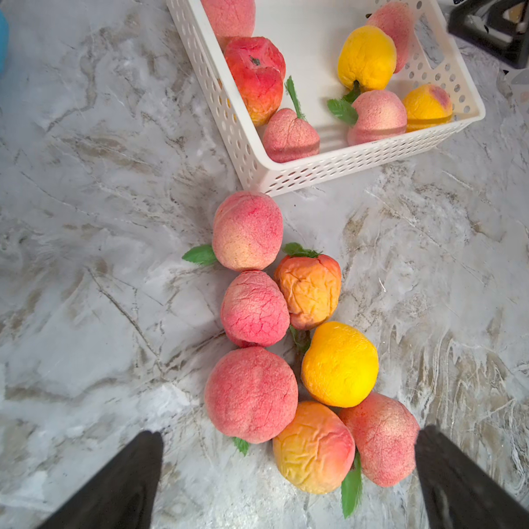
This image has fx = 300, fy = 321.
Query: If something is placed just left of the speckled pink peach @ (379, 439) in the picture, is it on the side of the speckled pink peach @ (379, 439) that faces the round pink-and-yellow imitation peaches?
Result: yes
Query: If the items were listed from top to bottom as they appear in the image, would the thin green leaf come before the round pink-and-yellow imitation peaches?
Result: no
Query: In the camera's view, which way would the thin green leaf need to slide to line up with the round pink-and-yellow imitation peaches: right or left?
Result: left
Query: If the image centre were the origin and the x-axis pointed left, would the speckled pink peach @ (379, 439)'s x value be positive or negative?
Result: negative
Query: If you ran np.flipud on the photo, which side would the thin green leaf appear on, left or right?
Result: right
